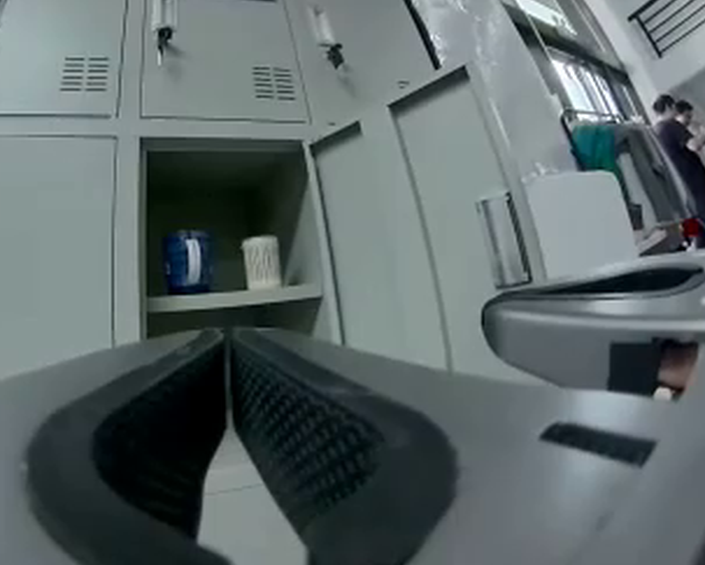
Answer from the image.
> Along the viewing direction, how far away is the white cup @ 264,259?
512 mm
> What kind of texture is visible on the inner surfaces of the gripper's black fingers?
A raised, grid-like texture
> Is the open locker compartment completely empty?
No, there are objects standing on its shelf.
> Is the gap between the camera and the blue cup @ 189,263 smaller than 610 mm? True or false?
true
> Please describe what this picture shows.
A dark-fingered gripper is in front of pale grey lockers, one of which is open with a blue container and a white container on its shelf, while people and hanging clothes appear in the background at the right.
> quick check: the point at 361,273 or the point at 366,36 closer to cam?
the point at 361,273
